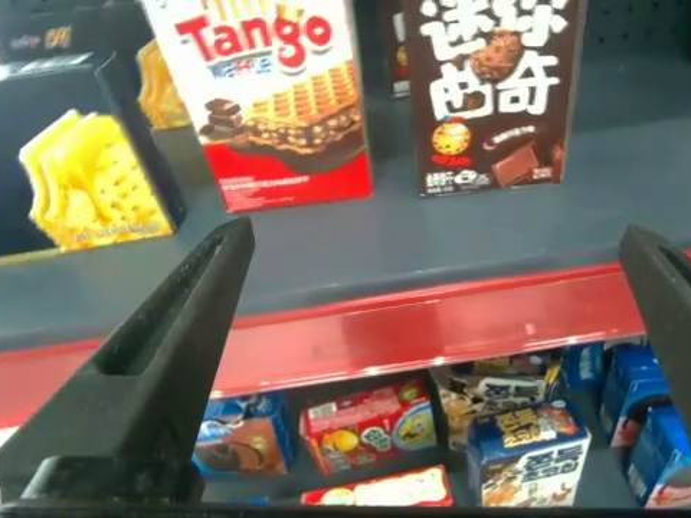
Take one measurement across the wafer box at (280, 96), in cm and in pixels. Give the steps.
Actual span ≈ 9.8 cm
Opposite edges: (186, 106), (361, 89)
Apparent span = √((361 − 186)² + (106 − 89)²) = 176 px
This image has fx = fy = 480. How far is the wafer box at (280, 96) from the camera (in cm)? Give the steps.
Depth = focal length × actual span ÷ apparent span = 480 × 9.8 ÷ 176 = 26.7 cm
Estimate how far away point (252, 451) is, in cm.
58.7
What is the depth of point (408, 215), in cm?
29.0
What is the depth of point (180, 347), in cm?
8.5
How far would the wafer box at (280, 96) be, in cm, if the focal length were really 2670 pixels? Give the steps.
Depth = focal length × actual span ÷ apparent span = 2670 × 9.8 ÷ 176 = 148.7 cm
